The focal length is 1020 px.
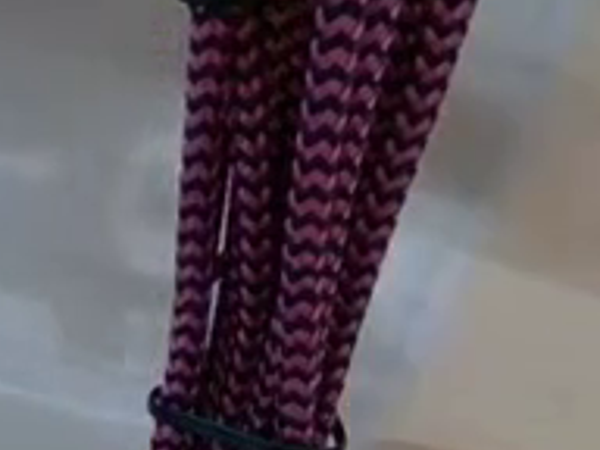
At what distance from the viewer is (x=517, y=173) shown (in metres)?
0.21

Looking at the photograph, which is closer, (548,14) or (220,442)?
(220,442)

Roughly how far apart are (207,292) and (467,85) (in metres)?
0.11

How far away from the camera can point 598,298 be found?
0.23 meters

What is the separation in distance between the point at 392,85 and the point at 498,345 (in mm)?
135

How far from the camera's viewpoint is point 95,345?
199 mm

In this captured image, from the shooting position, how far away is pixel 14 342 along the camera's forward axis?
195mm

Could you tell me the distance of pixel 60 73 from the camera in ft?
0.60

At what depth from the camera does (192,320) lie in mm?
104

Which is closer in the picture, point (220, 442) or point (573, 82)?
point (220, 442)

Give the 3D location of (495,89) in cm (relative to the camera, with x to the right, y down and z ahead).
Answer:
(3.7, -2.5, 20.4)

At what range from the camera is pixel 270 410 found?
0.330ft

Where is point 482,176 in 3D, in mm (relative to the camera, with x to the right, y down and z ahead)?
(36, -9, 209)

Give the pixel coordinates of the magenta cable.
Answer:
(295, 170)

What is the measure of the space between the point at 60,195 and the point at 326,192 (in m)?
0.10

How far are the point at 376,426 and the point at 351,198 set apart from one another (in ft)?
0.44

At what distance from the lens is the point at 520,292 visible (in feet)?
0.72
